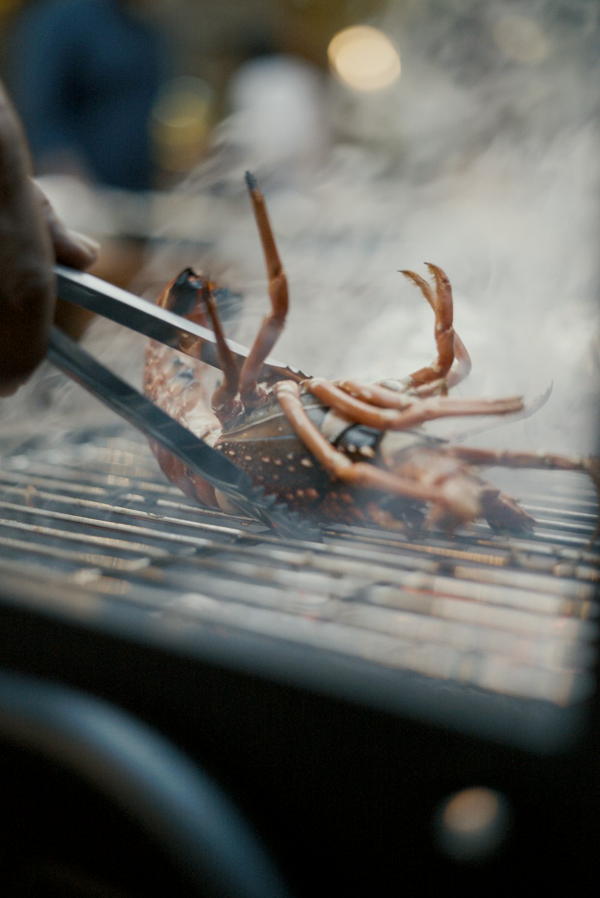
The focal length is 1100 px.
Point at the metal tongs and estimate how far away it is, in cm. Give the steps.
Location: (147, 410)
Edge pixels: (56, 267), (312, 540)
Apparent size = sqrt((312 - 56)^2 + (540 - 267)^2) = 374 px
Physical size: about 18.0 cm
Depth = focal length * physical size / apparent size = 1100 * 18.0 / 374 = 52.9 cm
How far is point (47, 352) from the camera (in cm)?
50.5
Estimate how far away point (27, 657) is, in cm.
48.2
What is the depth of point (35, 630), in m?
0.471
